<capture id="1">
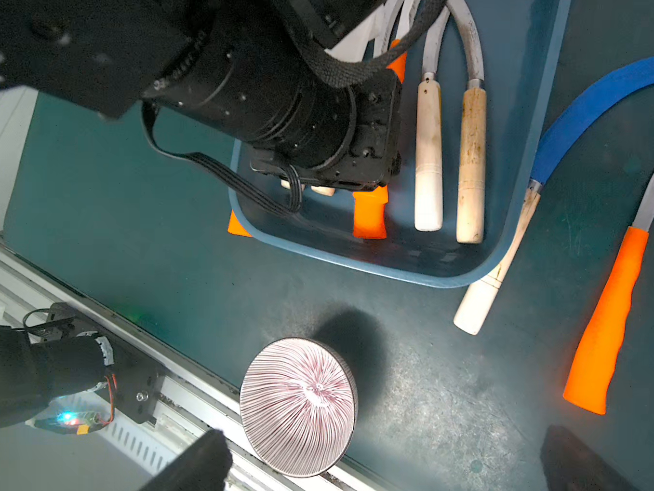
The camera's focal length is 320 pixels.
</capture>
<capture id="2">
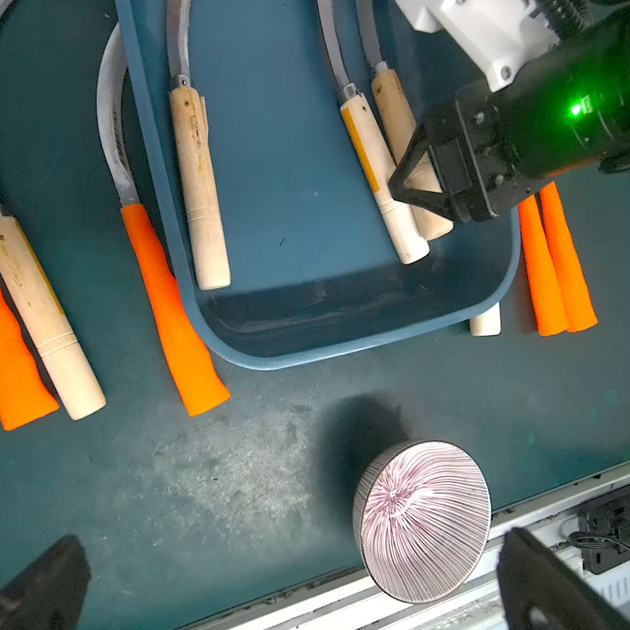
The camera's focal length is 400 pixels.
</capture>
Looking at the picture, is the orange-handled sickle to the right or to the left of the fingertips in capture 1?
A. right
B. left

A. right

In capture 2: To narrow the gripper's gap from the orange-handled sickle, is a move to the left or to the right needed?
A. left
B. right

B. right

